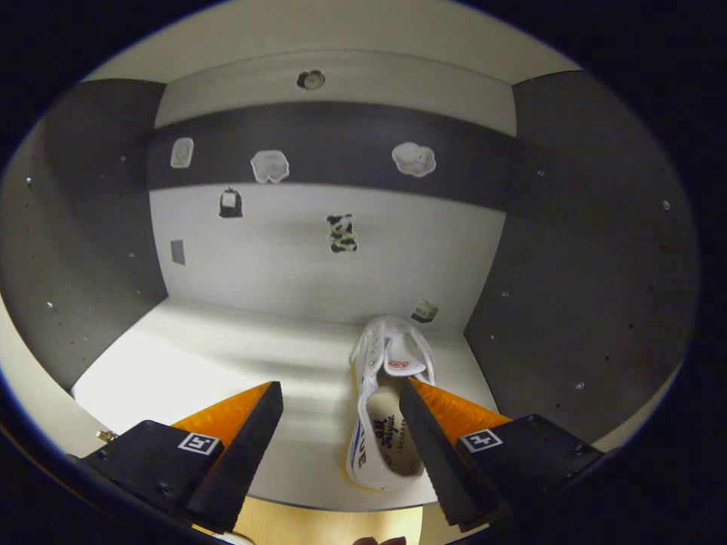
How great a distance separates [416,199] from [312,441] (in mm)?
302

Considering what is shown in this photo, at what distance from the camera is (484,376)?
25.7 centimetres

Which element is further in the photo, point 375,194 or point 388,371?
point 375,194

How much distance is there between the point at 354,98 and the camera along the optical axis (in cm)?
20.7

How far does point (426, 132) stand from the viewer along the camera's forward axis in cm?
22.7

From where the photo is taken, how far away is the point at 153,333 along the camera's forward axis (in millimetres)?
234

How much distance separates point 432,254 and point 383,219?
79 mm

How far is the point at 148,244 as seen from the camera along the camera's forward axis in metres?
0.258

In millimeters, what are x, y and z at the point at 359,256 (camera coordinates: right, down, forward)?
(-5, -22, 297)

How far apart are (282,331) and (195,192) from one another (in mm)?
247

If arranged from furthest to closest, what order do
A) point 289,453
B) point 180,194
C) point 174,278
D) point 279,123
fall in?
point 174,278
point 180,194
point 279,123
point 289,453

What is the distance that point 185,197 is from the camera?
0.817ft

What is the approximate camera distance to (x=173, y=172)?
0.230 m

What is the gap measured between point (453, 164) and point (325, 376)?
310mm

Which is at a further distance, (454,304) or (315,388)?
(454,304)

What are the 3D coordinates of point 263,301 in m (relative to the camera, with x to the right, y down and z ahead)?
(-0.144, 0.047, 0.325)

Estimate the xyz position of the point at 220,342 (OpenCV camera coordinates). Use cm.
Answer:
(-18.1, 10.2, 26.1)

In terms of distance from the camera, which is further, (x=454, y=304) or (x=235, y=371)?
(x=454, y=304)

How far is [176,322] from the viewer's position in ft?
0.888

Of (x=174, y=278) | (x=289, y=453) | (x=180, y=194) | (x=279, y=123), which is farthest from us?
(x=174, y=278)

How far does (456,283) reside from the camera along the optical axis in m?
0.314

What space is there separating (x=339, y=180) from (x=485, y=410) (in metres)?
0.267

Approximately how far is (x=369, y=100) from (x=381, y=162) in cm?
8.9
